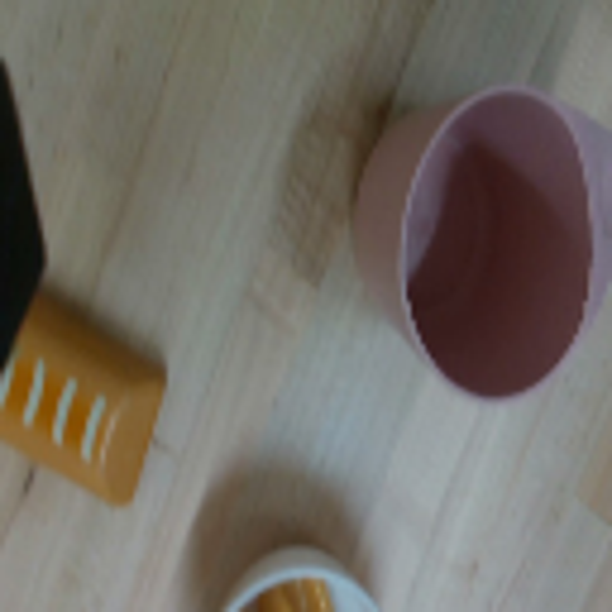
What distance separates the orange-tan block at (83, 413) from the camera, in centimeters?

27.8cm.

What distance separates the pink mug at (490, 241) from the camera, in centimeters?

30.8cm.

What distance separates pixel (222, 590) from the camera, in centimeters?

32.8cm.

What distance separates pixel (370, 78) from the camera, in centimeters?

30.3cm.

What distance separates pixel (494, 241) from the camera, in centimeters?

30.4cm.

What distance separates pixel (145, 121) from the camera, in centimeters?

29.5cm.

